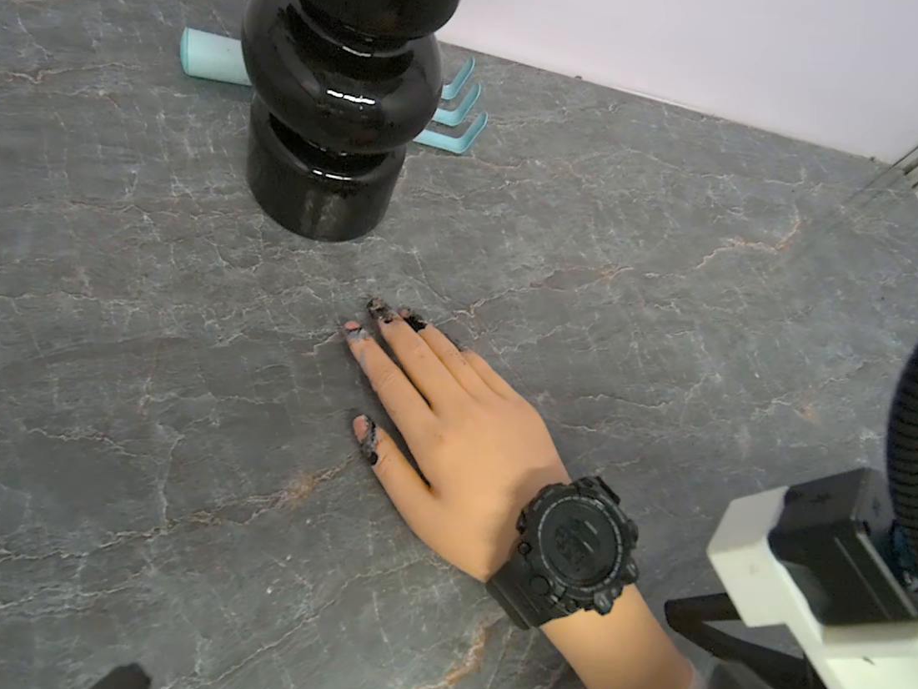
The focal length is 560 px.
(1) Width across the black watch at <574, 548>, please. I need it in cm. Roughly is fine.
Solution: Around 7 centimetres across.
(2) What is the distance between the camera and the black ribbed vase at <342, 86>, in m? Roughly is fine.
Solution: Close to 0.27 metres.
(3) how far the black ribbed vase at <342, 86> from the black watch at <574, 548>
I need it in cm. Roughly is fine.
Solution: It comes to 22 centimetres.
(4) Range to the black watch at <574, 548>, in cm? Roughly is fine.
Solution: It's about 25 centimetres away.
